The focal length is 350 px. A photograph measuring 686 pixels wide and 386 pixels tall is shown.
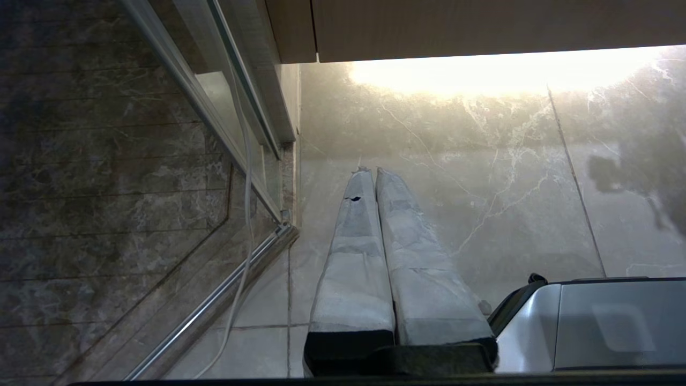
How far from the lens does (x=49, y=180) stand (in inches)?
27.73

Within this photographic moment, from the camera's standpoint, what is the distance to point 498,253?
0.662 metres

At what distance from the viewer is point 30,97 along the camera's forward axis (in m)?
0.783

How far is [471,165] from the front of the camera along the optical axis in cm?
73.0

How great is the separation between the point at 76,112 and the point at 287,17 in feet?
1.955

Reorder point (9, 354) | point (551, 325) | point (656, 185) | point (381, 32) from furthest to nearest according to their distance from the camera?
point (656, 185) → point (9, 354) → point (381, 32) → point (551, 325)

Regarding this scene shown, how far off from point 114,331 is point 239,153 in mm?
443

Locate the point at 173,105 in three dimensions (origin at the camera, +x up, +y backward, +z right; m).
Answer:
(0.210, -0.764, -0.382)

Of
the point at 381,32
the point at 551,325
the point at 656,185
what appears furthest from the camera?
the point at 656,185

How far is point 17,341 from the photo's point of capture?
23.55 inches

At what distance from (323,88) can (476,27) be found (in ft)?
1.261

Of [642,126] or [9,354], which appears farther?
[642,126]

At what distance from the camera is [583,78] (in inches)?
31.50

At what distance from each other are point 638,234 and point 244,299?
770 millimetres

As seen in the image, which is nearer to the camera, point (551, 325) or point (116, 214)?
point (551, 325)

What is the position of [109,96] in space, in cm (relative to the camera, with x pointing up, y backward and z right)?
(23.5, -77.7, -53.6)

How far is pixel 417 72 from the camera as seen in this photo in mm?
815

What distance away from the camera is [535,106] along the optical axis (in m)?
0.777

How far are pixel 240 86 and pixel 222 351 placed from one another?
447 millimetres

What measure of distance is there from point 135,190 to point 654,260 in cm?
102.4

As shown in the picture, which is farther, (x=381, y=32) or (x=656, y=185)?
(x=656, y=185)

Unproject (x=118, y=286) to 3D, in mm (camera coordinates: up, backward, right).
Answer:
(-157, -620, -410)

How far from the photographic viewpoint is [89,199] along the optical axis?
685 millimetres
